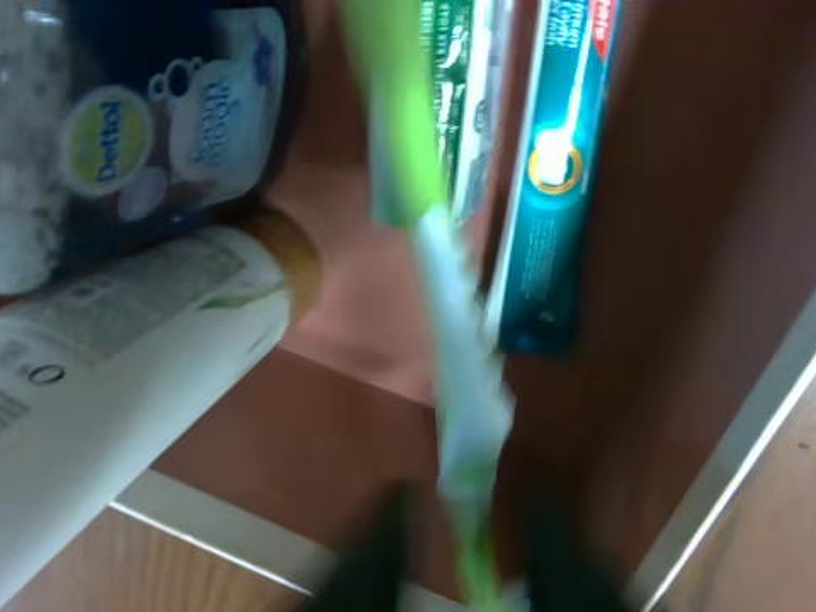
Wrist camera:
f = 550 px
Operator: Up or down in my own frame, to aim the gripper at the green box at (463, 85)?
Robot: up
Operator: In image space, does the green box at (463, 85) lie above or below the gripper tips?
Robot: above
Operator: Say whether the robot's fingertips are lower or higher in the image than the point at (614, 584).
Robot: higher
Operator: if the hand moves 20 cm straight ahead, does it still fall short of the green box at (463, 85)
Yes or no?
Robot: no
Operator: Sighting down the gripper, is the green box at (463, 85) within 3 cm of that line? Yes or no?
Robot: no
